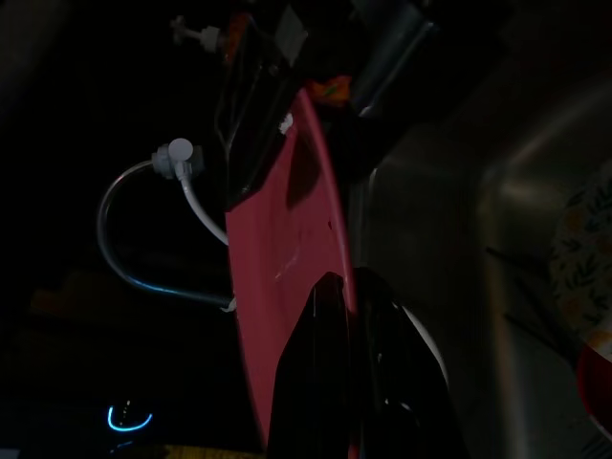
farther of the white curved hose at (192, 200) and the spot at (244, 288) = The white curved hose at (192, 200).
the spot at (488, 200) or the spot at (110, 189) nearer camera = The spot at (110, 189).
relative depth the spot at (593, 123) wrt the spot at (276, 259) = 24.2 cm.
true distance the spot at (284, 274) to the white curved hose at (192, 200) = 29.9 cm.
range to the spot at (436, 164) = 54.1 cm.
the spot at (284, 274) camera depth = 17.5 cm.
the spot at (110, 189) to the spot at (593, 123) straight line = 56.0 cm.
